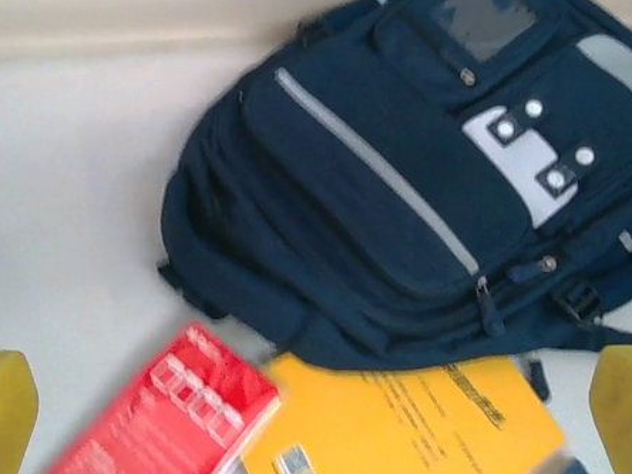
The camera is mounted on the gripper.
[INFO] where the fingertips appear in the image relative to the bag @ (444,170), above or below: below
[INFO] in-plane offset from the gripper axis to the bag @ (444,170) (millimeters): 110 to the right, 123 down
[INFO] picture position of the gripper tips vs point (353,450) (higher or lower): higher
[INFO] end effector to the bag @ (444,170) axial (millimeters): 335
